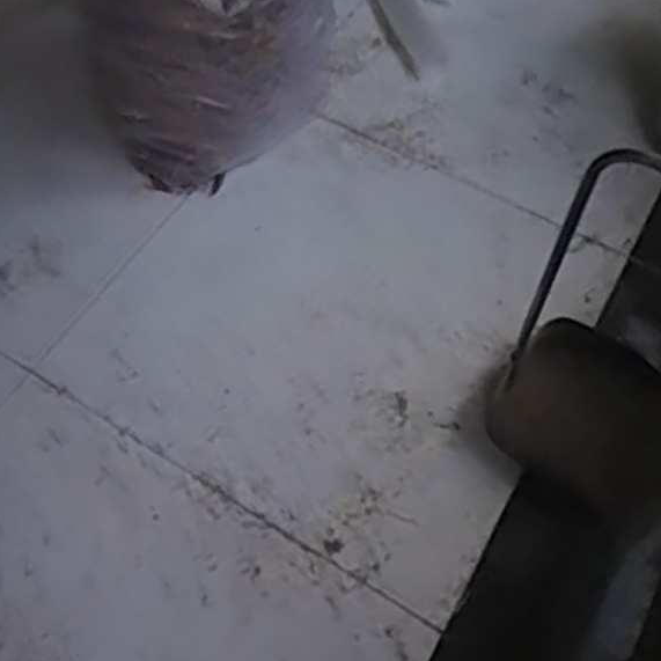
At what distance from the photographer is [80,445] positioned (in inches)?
59.45

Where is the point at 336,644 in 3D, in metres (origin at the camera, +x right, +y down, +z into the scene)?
(0.006, 0.438, 1.377)

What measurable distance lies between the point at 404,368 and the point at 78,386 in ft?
1.80

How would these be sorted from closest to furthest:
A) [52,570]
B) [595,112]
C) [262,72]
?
[52,570], [262,72], [595,112]

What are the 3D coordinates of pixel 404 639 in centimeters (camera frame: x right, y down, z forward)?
(10.3, 43.3, 138.4)

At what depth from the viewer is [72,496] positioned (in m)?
1.47

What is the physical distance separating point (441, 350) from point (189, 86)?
640 millimetres

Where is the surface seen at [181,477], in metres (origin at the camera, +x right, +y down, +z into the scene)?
(-0.235, 0.228, 1.487)

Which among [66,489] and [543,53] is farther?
[543,53]

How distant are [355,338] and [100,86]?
27.38 inches

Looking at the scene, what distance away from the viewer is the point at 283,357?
1616mm

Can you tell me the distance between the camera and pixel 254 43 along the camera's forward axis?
4.891ft

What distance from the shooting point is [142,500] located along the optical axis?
1.47m

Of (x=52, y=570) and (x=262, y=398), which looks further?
(x=262, y=398)

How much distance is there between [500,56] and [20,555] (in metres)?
1.37

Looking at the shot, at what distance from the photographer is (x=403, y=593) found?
1415 millimetres

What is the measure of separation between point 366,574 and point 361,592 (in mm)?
26

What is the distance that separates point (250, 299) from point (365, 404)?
0.914 feet

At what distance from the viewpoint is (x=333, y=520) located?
57.50 inches

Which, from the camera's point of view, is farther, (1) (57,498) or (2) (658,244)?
(2) (658,244)

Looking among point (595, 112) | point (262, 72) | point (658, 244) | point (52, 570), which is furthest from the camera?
point (595, 112)

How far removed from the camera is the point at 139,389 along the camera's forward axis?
156.0 centimetres

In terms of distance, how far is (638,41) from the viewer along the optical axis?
201.7cm
